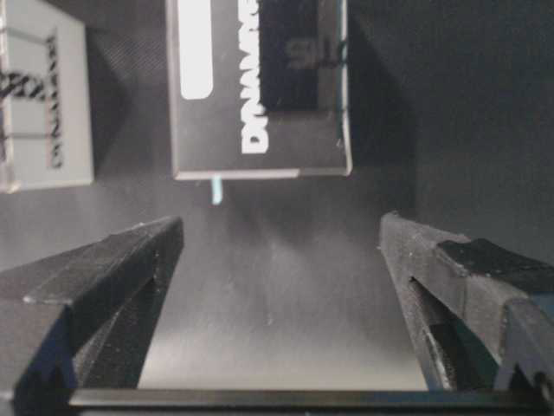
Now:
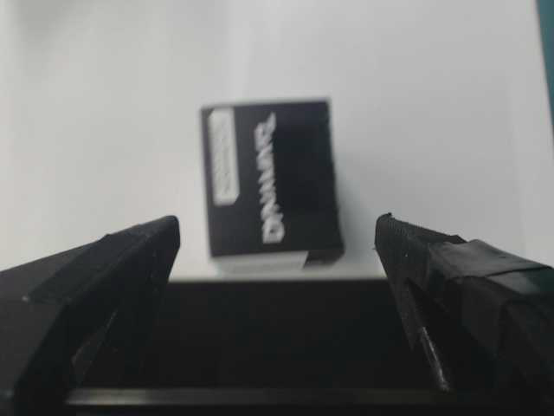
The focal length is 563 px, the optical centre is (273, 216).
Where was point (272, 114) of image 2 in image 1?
out of view
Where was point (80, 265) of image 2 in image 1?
on the gripper
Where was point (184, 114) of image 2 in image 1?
out of view
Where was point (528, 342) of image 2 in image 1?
on the gripper
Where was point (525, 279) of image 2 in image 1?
on the gripper
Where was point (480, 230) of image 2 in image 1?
out of view
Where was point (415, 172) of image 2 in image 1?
out of view
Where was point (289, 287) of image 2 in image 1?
out of view
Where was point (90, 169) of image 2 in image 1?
out of view
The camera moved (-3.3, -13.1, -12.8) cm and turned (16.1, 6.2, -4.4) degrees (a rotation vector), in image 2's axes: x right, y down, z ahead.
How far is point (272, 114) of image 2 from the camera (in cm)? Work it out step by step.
Same point in image 1: out of view, so can't triangulate
Estimated depth ≈ 20.5 cm
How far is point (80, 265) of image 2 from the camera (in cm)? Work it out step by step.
Same point in image 1: it moves with the camera, so can't triangulate
Estimated depth ≈ 10.4 cm
